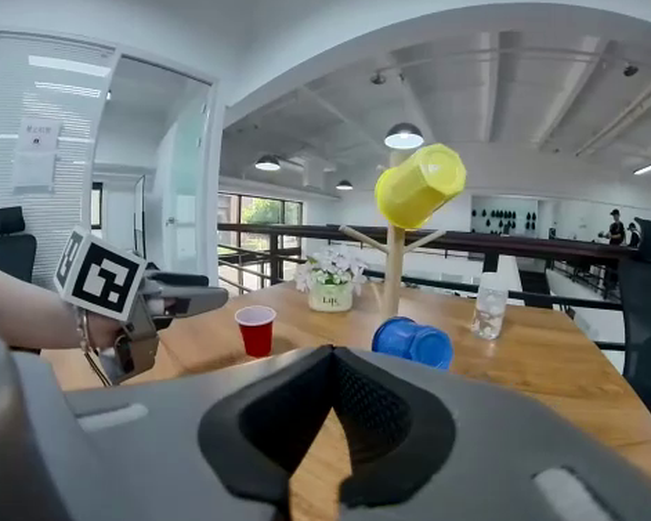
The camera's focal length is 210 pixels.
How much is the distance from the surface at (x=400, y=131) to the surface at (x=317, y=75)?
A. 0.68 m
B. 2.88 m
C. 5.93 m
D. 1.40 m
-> D
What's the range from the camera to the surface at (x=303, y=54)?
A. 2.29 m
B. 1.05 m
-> B
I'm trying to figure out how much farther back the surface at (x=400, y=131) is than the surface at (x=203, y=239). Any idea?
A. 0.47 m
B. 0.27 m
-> A
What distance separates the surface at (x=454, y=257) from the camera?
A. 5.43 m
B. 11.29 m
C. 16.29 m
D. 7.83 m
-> A
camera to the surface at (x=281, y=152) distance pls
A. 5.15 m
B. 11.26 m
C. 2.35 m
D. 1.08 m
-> A
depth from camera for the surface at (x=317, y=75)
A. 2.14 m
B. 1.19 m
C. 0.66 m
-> B
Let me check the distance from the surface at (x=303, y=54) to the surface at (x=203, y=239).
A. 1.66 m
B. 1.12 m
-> A
